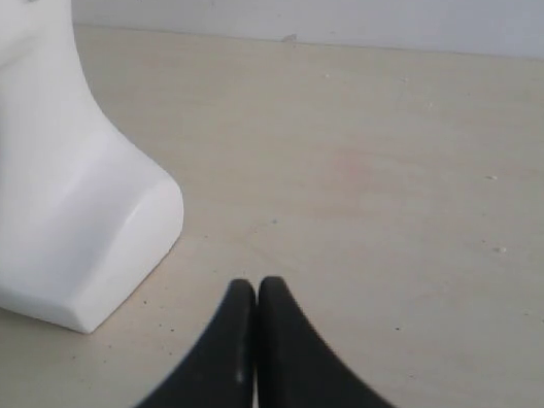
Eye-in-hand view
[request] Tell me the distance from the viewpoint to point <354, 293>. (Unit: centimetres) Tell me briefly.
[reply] 34.6 cm from the camera.
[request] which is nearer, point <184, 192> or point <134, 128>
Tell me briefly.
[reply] point <184, 192>
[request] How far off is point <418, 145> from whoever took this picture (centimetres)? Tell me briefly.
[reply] Looks like 47.6 cm.
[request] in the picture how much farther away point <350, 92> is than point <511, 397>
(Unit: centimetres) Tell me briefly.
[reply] Around 27.8 cm deeper.
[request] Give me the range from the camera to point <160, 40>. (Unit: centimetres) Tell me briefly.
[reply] Approximately 71.3 cm.
